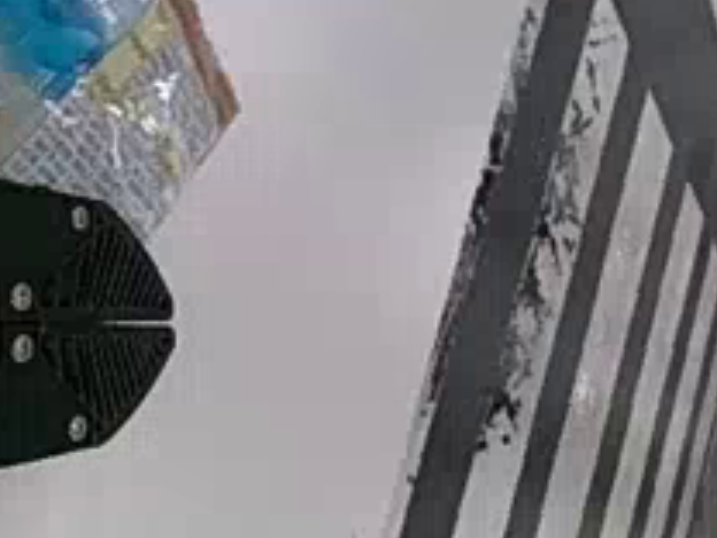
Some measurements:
Depth estimate for point column 591, row 429, please. Give it in centimetres. Just the number.
Answer:
317.1
Depth to point column 363, row 222, please. Give it in centimetres. Just the number.
Answer:
40.4
Determine whether point column 336, row 132 or point column 622, row 522 is closer to the camera.
Answer:
point column 336, row 132
Report the depth value at point column 704, row 532. Give it in centimetres. Just the number.
Answer:
566.6
how far away is point column 322, row 501 from the camera in this shot
Give it in centimetres. Just the number.
Answer:
40.5
I want to know how far point column 249, row 284 is from the camera. Give it in centimetres. Just the number.
Answer:
34.1
What is the Euclidean distance between point column 363, row 222 and point column 336, row 132 in centimetres? Just the number.
Answer:
5.2
